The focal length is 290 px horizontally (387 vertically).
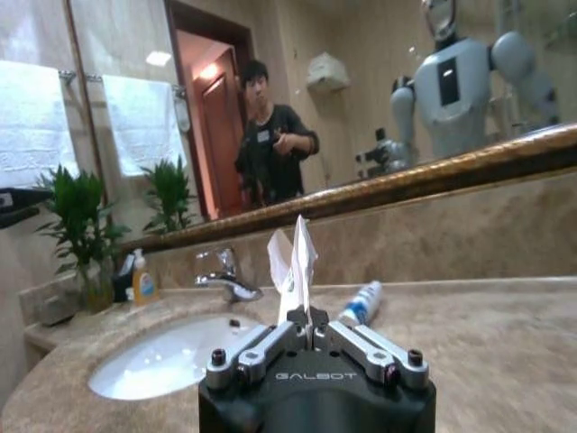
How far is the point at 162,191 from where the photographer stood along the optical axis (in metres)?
1.419

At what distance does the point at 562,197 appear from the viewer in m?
0.452

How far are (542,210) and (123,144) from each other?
1.751 m

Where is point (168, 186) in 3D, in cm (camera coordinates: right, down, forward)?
(-60.1, -13.4, 142.7)

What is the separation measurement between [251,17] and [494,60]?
196.4cm

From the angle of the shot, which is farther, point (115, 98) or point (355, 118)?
point (355, 118)

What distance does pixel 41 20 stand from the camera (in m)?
1.393

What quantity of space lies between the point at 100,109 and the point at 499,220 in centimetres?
175.6

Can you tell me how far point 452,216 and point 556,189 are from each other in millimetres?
150

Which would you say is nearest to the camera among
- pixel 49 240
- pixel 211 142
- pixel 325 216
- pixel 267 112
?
pixel 325 216

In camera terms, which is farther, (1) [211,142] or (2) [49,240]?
(1) [211,142]

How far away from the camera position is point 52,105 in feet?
4.555

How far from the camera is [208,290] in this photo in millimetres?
1013

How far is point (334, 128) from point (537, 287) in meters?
2.498

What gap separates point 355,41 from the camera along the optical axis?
2.910m

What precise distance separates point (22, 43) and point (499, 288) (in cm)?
192.2

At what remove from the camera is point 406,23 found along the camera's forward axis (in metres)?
2.611

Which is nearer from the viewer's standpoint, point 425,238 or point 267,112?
point 425,238

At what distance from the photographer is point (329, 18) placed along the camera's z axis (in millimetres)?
2928

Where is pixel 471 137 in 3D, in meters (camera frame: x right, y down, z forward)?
(0.739, -0.263, 1.197)

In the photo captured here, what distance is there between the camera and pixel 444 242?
0.563m

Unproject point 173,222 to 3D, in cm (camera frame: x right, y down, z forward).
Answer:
(-59.0, -0.2, 146.6)

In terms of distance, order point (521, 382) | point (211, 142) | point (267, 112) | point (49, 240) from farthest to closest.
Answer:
point (211, 142), point (267, 112), point (49, 240), point (521, 382)
